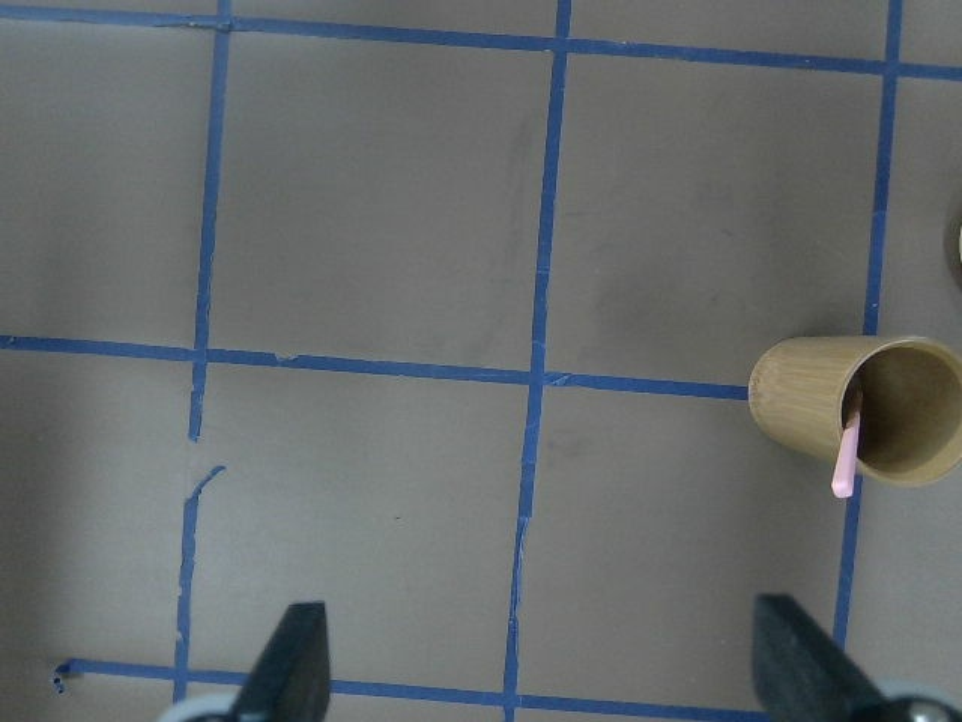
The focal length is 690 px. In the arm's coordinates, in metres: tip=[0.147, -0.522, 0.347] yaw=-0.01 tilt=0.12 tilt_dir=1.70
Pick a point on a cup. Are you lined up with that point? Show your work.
Cup: pixel (910, 376)
Spot straight below the gripper: (510, 451)
Error right in the picture ≈ 0.246 m
Error up in the picture ≈ 0.051 m
Picture right, in the arm's axes = (cos(yaw), sin(yaw)) = (cos(-0.01), sin(-0.01)) = (1.000, -0.010)
Picture up, in the arm's axes = (-sin(yaw), cos(yaw)) = (0.010, 1.000)
Move = error right × picture right + error up × picture up = 0.246 × (1.000, -0.010) + 0.051 × (0.010, 1.000) = (0.247, 0.049) m
New position = tip + move = (0.147, -0.522) + (0.247, 0.049) = (0.394, -0.473) m
Distance to move = √(0.247² + 0.049²) = 0.252 m
Lined up (within 0.02 m)? 0.252 ≥ 0.02, so no
